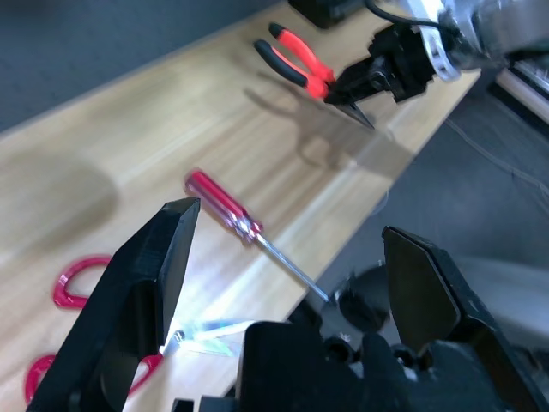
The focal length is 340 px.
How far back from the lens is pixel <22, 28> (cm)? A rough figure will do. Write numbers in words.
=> twenty-four centimetres
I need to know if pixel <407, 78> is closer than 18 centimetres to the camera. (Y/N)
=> N
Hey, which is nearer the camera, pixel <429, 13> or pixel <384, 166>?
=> pixel <429, 13>
